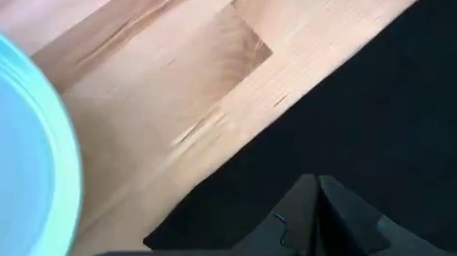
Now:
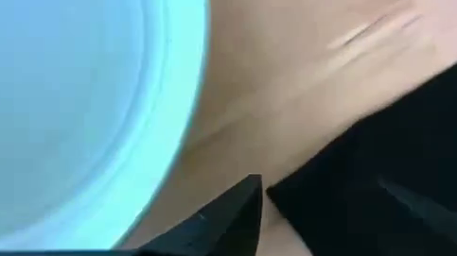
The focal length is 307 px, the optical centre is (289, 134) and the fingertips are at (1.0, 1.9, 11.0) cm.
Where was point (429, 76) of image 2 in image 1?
[237, 149]
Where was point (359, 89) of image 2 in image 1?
[193, 166]
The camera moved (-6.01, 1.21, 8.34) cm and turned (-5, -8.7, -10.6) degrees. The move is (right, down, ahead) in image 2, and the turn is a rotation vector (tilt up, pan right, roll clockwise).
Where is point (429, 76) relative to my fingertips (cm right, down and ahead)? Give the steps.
Match in image 1: (237, 149)
Lens distortion: small
With the camera's turn undone = (237, 149) rotated by (5, 8.7, 10.6) degrees = (284, 117)
Disparity in x = 284 − 429 = -145 px
Pixels from centre = 284 − 289 = -5 px
Depth = (focal length × move right − pixels from centre × move ahead) / disparity = (307 × (-6.01) − (-5) × 8.34) / (-145) = (-1845.07 − (-41.7)) / (-145) = -1803.37 / (-145) = 12.4 cm
Right of the camera = (x − centre x) × depth / focal length = (429 − 289) × 12.4 / 307 = 5.7 cm
Down from the camera = (y − centre y) × depth / focal length = (76 − 134) × 12.4 / 307 = -2.3 cm
From the fingertips = (right, down, depth) − fingertips = (5.7, -2.3, 12.4) − (1.0, 1.9, 11.0) = (4.7, -4.2, 1.4) cm
Between the fingers? no
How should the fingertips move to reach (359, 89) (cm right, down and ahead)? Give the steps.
Match in image 1: (193, 166)
Lens distortion: small
With the camera's turn undone = (193, 166) rotated by (5, 8.7, 10.6) degrees = (241, 125)
Disparity in x = 241 − 359 = -118 px
Pixels from centre = 241 − 289 = -48 px
Depth = (focal length × move right − pixels from centre × move ahead) / disparity = (307 × (-6.01) − (-48) × 8.34) / (-118) = (-1845.07 − (-400.32)) / (-118) = -1444.75 / (-118) = 12.2 cm
Right of the camera = (x − centre x) × depth / focal length = (359 − 289) × 12.2 / 307 = 2.8 cm
Down from the camera = (y − centre y) × depth / focal length = (89 − 134) × 12.2 / 307 = -1.8 cm
From the fingertips = (right, down, depth) − fingertips = (2.8, -1.8, 12.2) − (1.0, 1.9, 11.0) = (1.8, -3.7, 1.2) cm
Between the fingers? no
